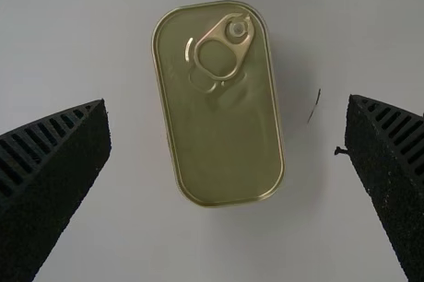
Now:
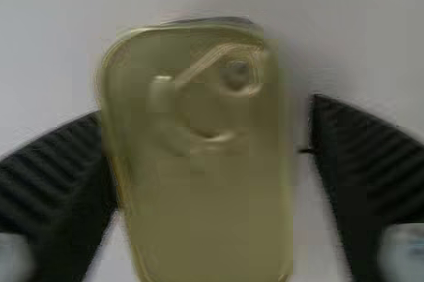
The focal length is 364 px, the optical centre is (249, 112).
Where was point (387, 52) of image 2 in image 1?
[352, 34]
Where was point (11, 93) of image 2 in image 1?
[86, 77]
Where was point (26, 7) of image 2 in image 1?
[104, 15]
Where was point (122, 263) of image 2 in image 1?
[161, 218]
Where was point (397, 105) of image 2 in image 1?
[364, 72]
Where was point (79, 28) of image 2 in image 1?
[139, 28]
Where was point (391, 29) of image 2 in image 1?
[352, 18]
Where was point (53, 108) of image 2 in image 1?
[116, 87]
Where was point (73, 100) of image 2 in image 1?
[131, 81]
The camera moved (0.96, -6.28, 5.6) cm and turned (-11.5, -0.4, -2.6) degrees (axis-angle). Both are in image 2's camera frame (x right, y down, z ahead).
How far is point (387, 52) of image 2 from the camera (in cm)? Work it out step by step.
Match in image 1: (352, 34)
Lens distortion: small
Without the rotation = (352, 34) rotated by (11.5, 0.4, 2.6) degrees = (367, -42)
Parallax in y = -42 - 52 = -94 px
Pixels from centre = -42 - 112 = -154 px
Depth = (focal length × move down - pixels from centre × move ahead) / parallax = (364 × (-6.28) - (-154) × 5.6) / (-94) = (-2285.92 - (-862.4)) / (-94) = -1423.52 / (-94) = 15.1 cm
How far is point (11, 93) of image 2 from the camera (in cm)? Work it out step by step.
Match in image 1: (86, 77)
Lens distortion: small
Without the rotation = (86, 77) rotated by (11.5, 0.4, 2.6) degrees = (86, -7)
Parallax in y = -7 - 93 = -100 px
Pixels from centre = -7 - 112 = -119 px
Depth = (focal length × move down - pixels from centre × move ahead) / parallax = (364 × (-6.28) - (-119) × 5.6) / (-100) = (-2285.92 - (-666.4)) / (-100) = -1619.52 / (-100) = 16.2 cm
